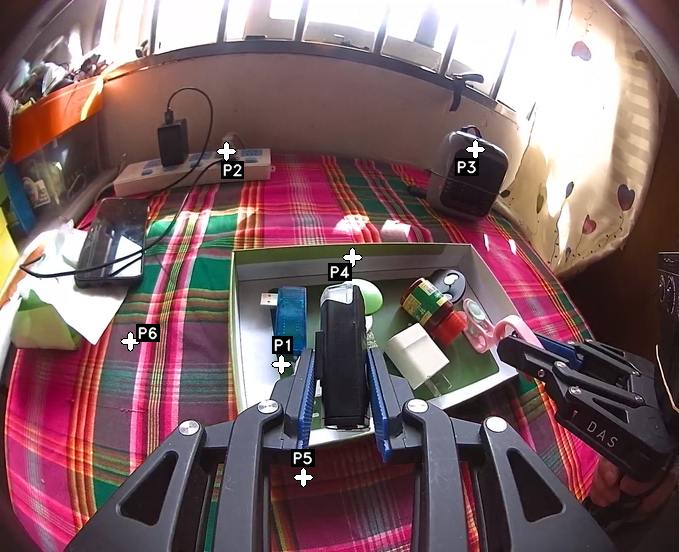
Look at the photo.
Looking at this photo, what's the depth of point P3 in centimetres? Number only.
29.6
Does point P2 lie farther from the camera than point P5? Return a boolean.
true
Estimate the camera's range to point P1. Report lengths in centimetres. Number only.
17.5
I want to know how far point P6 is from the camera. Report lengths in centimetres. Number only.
15.7
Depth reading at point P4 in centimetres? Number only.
22.9
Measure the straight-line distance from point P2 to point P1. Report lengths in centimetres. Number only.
32.9
